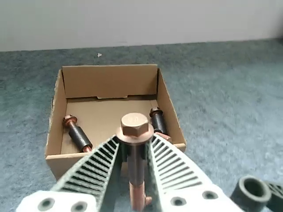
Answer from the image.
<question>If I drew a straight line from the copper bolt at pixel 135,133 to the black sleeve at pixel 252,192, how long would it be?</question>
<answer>3.2in.</answer>
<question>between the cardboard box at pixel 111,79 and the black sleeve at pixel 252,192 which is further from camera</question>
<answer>The cardboard box.</answer>
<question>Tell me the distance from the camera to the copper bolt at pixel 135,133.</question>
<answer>4.4in.</answer>
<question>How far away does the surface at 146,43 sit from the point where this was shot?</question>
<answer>18.1in.</answer>
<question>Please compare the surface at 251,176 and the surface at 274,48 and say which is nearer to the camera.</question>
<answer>The surface at 251,176.</answer>
